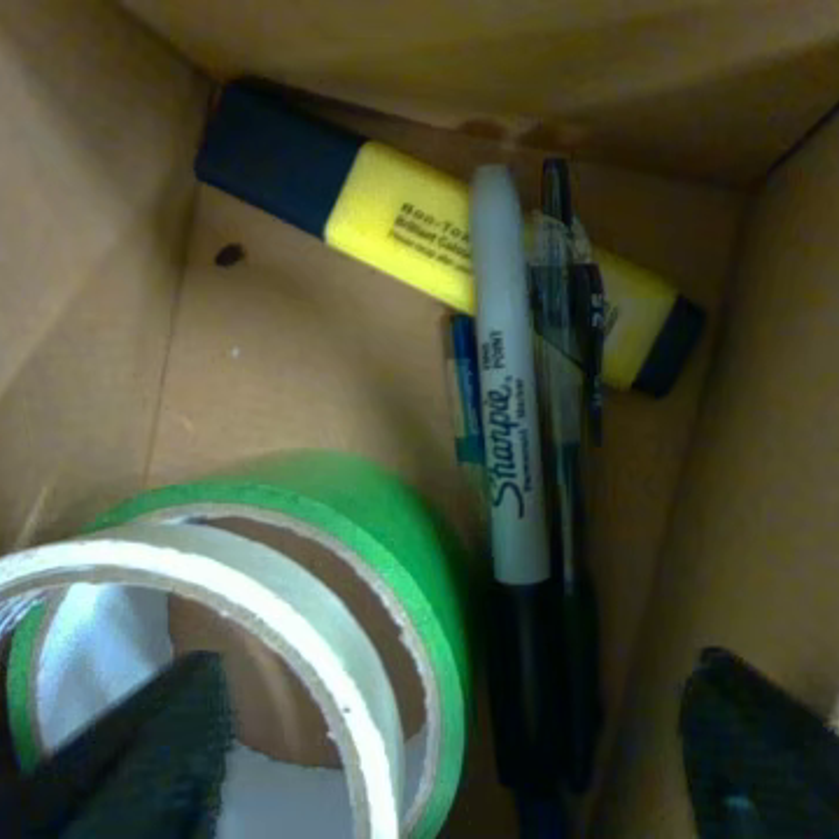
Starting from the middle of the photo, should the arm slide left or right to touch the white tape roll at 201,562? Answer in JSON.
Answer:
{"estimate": "left"}
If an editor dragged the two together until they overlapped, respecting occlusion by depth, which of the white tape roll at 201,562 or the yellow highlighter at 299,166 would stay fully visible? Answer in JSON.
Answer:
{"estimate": "the white tape roll"}
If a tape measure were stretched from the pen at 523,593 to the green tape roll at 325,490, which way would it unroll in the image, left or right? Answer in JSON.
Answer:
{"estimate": "left"}
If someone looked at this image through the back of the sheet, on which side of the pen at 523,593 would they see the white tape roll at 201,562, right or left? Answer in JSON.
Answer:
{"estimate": "right"}
